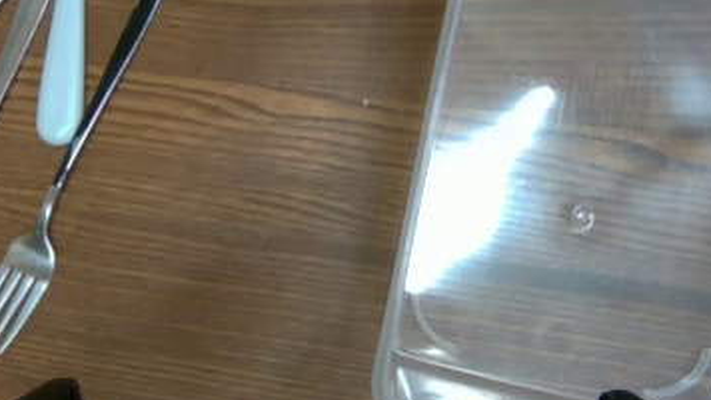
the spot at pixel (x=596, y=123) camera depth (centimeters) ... 32.1
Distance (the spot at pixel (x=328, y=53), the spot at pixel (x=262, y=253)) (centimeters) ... 10.3
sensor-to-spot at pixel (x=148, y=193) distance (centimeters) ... 31.1
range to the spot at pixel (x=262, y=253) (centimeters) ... 31.0
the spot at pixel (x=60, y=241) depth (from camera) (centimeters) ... 30.7
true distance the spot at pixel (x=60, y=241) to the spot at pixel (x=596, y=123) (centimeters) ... 26.6
